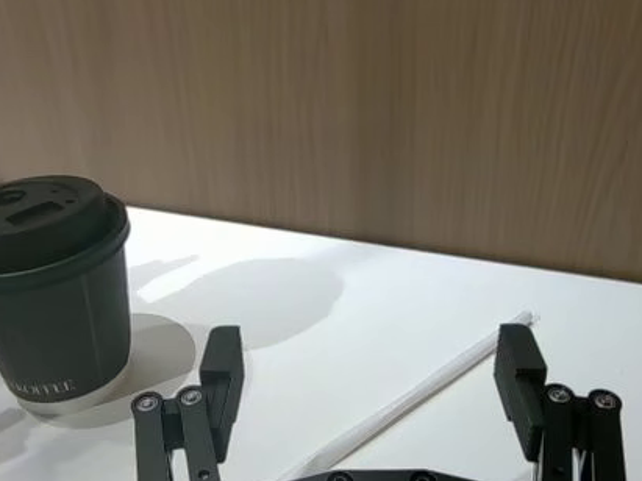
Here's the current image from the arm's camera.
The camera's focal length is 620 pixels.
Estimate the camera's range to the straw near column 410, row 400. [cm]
The estimated depth of the straw near column 410, row 400 from the camera is 32.2 cm.
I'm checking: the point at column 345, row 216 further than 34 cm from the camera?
Yes
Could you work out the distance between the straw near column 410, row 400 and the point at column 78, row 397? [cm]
The segment joining the straw near column 410, row 400 and the point at column 78, row 397 has a length of 17.0 cm.
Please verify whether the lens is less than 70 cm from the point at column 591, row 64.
Yes
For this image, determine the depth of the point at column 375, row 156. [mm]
Seen from the camera, the point at column 375, row 156 lies at a depth of 420 mm.
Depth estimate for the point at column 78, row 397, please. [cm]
The point at column 78, row 397 lies at roughly 31.9 cm from the camera.
